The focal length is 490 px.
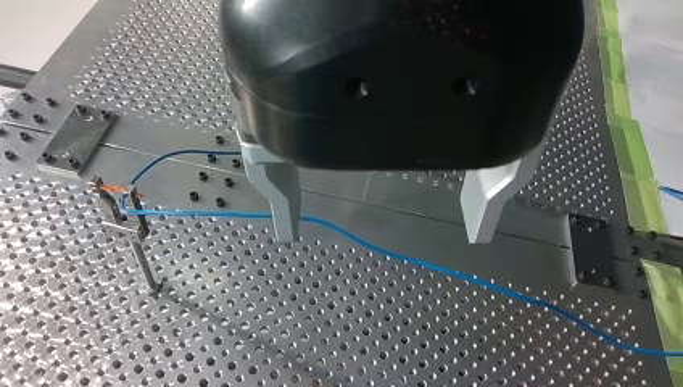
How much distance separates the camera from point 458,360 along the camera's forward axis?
1.612 feet

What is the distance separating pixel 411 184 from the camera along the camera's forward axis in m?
0.615

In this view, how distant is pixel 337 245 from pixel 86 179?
0.292 meters

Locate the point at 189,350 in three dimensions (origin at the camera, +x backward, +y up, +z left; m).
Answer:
(-0.461, -0.133, 0.148)

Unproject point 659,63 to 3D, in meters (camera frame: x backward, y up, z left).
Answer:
(-0.850, 0.252, -0.542)

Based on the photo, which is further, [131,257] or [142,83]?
[142,83]

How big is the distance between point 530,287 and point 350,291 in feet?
0.676

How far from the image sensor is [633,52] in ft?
2.812

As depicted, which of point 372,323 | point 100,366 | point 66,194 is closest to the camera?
point 100,366

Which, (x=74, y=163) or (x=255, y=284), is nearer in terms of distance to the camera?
(x=255, y=284)

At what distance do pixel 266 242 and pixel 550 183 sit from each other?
38.0 centimetres

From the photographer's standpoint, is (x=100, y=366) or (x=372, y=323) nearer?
(x=100, y=366)

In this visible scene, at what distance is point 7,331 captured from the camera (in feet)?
1.470

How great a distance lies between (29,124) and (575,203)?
681 millimetres

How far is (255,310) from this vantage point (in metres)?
0.492

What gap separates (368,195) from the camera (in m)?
0.595

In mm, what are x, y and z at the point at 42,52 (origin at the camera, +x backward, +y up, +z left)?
(-746, 238, 463)

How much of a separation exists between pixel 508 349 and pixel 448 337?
0.206 ft

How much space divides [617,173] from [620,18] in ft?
1.349

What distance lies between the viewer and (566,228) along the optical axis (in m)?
0.608

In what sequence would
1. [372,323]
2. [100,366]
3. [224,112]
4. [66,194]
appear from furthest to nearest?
1. [224,112]
2. [66,194]
3. [372,323]
4. [100,366]

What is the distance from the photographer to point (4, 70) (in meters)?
0.668

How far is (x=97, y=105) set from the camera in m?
0.617
